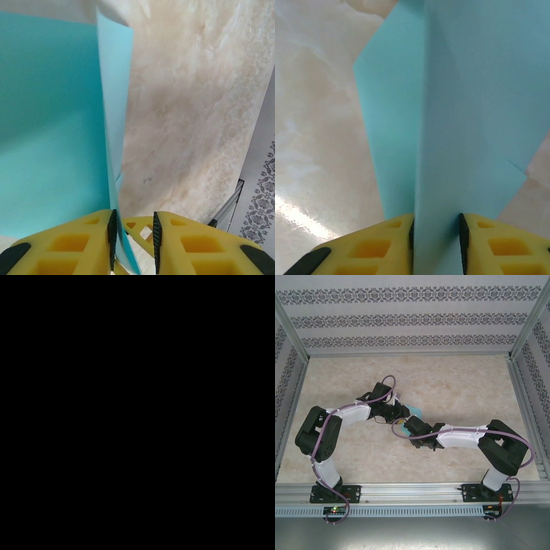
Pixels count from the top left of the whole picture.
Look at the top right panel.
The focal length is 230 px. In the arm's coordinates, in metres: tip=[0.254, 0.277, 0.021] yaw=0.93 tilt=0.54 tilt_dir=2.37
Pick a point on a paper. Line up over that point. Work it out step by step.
Paper: pixel (484, 86)
Spot straight below the gripper: (439, 222)
Error right in the picture ~ 0.023 m
Error up in the picture ~ 0.062 m
Picture right, in the arm's axes = (cos(yaw), sin(yaw)) = (cos(0.93), sin(0.93)) = (0.598, 0.802)
Picture up, in the arm's axes = (-sin(yaw), cos(yaw)) = (-0.802, 0.598)
Move = error right * picture right + error up * picture up = 0.023 * (0.598, 0.802) + 0.062 * (-0.802, 0.598) = (-0.036, 0.056) m
Target = tip + move = (0.254, 0.277) + (-0.036, 0.056) = (0.218, 0.333) m
Length of the move = sqrt((-0.036)**2 + 0.056**2) = 0.067 m
Lined up before moving (within 0.02 m)? 0.067 >= 0.02, so no
